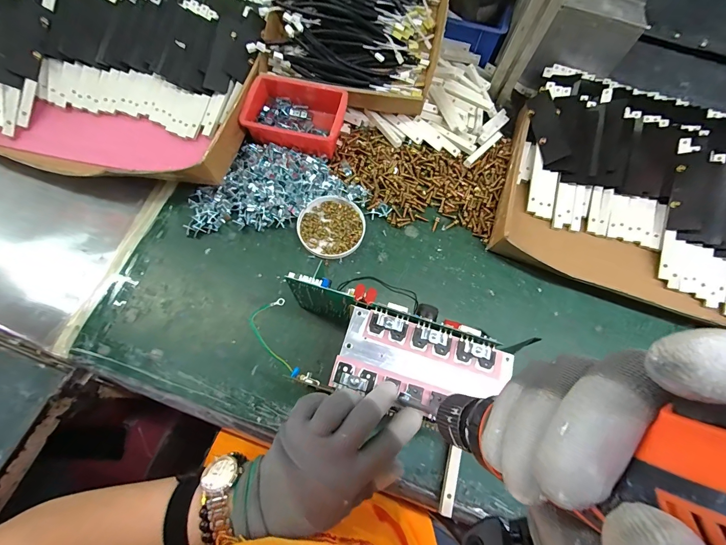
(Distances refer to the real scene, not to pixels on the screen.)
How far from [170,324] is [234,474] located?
24.5 centimetres

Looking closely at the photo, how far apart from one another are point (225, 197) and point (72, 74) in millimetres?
341

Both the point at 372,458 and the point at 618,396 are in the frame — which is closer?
the point at 618,396

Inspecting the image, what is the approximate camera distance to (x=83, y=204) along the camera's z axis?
0.51 meters

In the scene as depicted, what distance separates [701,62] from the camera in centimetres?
69.2

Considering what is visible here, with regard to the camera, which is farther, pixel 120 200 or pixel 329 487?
pixel 120 200

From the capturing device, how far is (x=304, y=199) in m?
0.50

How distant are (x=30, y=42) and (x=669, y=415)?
0.84 meters

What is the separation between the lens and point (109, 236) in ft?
1.61

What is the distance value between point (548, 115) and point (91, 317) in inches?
28.54

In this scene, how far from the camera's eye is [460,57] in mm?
580

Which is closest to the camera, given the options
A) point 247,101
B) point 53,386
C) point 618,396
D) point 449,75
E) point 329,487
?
point 618,396

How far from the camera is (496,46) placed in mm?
574

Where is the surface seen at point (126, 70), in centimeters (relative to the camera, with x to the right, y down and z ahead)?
(-38.9, -33.1, 53.9)

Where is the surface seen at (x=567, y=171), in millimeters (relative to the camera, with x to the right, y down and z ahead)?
(317, -157, 509)

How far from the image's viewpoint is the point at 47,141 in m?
0.53

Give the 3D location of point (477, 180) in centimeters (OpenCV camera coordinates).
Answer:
(18.3, -14.8, 52.5)

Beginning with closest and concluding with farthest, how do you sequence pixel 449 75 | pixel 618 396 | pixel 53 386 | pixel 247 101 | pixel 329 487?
pixel 618 396
pixel 329 487
pixel 53 386
pixel 247 101
pixel 449 75

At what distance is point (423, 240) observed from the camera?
0.50m

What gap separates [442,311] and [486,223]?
0.514 feet

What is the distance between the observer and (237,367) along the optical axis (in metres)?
0.42

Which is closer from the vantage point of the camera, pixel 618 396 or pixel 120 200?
pixel 618 396

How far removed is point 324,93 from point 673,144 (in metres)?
0.54
